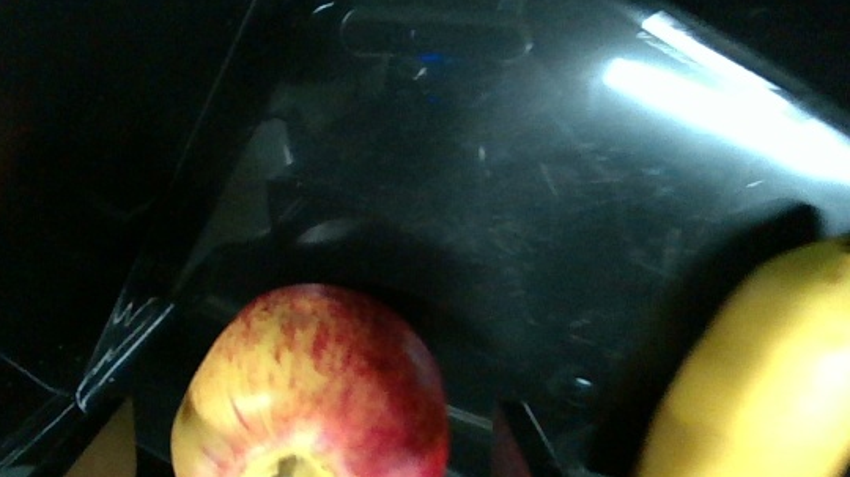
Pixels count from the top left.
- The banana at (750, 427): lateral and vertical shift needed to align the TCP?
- Right 11 cm / up 1 cm
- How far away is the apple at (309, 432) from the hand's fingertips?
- Roughly 3 cm
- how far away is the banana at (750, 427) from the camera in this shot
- Roughly 15 cm
